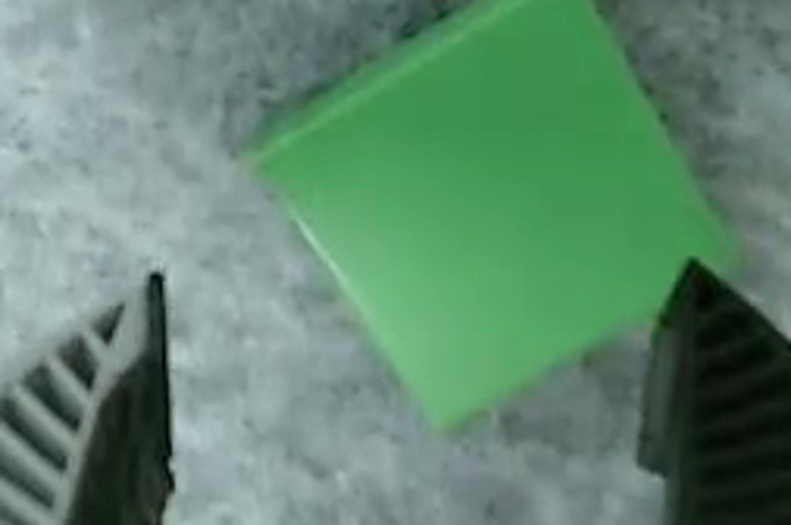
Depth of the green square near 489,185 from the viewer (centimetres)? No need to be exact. 14 cm
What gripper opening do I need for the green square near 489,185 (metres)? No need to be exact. 0.03 m
